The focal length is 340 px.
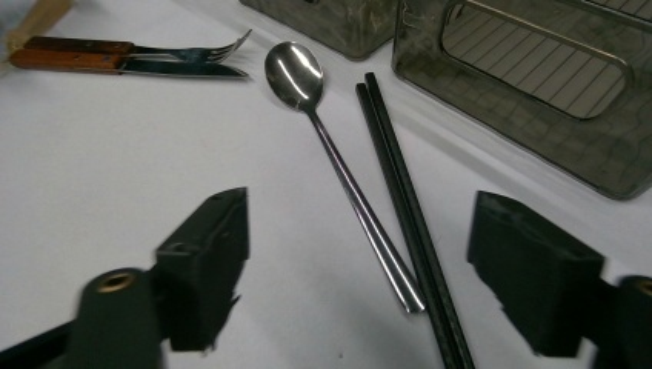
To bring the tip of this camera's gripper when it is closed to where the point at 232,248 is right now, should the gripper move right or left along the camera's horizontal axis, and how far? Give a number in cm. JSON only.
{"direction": "left", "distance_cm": 3.2}

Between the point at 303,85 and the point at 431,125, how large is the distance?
0.273ft

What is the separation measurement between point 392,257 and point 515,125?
9.8 cm

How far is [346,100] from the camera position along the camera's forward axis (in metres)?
0.214

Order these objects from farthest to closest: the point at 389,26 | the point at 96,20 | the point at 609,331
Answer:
the point at 96,20 > the point at 389,26 > the point at 609,331

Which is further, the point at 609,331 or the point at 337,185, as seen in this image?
the point at 337,185

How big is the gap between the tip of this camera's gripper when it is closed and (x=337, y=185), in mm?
67

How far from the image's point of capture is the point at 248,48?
0.256 meters

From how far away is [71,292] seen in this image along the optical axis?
0.527 feet

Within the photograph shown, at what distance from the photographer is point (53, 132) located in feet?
0.746

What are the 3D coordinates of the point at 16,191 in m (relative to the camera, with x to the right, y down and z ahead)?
(-0.187, 0.004, 0.201)

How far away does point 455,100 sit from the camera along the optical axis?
194mm

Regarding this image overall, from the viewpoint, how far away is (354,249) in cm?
15.8

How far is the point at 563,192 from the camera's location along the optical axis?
0.537 feet

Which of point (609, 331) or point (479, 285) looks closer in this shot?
point (609, 331)

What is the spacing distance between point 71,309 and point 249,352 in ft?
0.297

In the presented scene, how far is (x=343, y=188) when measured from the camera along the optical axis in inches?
6.98

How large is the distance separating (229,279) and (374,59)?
0.198 metres

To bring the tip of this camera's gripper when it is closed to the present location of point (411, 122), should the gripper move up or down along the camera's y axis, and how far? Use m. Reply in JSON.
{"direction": "up", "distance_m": 0.044}

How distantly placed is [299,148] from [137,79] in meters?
0.149

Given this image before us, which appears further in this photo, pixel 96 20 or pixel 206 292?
pixel 96 20

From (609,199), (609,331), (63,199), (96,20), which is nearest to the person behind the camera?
(609,331)

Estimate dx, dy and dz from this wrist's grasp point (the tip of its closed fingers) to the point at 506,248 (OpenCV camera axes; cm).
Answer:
(3.5, 0.9, -3.2)

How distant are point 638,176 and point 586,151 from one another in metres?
0.021

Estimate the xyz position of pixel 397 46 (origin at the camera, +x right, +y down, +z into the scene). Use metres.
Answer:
(0.044, -0.084, 0.203)

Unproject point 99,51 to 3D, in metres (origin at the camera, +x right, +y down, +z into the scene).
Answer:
(-0.177, -0.104, 0.259)

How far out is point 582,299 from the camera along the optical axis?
6.6 cm
